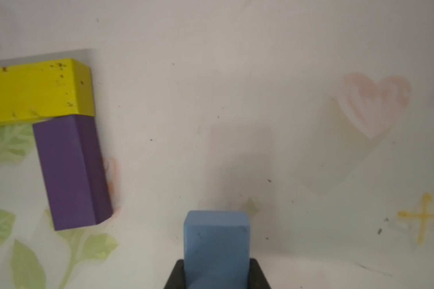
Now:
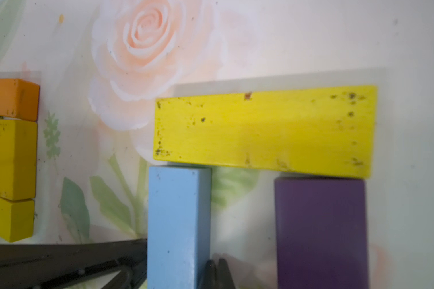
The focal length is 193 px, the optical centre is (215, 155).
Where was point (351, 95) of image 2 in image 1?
[60, 64]
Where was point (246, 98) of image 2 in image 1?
[4, 70]
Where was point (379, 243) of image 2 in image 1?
[112, 155]
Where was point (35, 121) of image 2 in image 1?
out of view
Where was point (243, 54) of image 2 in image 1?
[16, 40]
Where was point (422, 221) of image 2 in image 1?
[127, 136]
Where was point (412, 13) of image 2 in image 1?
[103, 16]
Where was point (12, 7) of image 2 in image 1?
out of view
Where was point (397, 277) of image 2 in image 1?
[122, 172]
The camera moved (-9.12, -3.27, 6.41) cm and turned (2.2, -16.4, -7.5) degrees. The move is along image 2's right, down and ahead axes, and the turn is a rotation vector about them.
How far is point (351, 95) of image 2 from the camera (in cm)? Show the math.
In image 1: (60, 64)
Lens distortion: small, but non-square pixels can throw off triangulation
Depth ≈ 6.4 cm
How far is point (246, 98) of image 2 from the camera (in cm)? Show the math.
In image 1: (4, 70)
Lens distortion: small, but non-square pixels can throw off triangulation
Depth ≈ 7.7 cm
